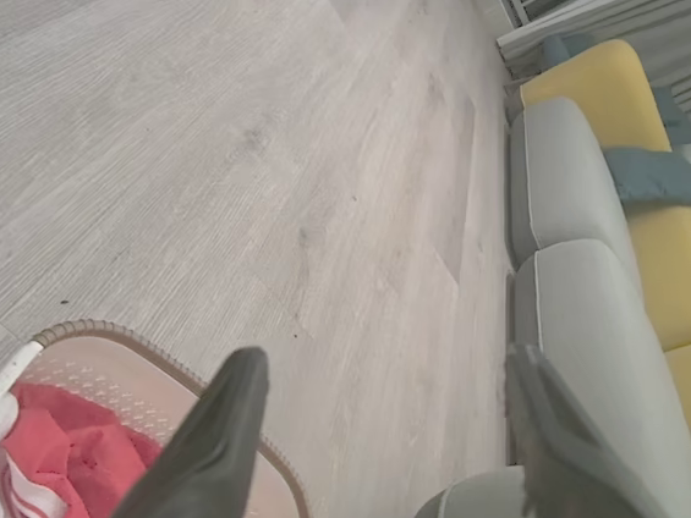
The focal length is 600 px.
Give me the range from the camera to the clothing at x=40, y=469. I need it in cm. ~44.2 cm
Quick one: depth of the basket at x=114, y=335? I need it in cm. ~45.4 cm
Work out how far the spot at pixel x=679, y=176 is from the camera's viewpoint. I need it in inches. ~112.3 in
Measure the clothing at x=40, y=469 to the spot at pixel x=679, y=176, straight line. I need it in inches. ~122.4 in
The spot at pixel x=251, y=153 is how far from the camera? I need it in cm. ~98.4 cm
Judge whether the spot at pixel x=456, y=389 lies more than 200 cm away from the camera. no
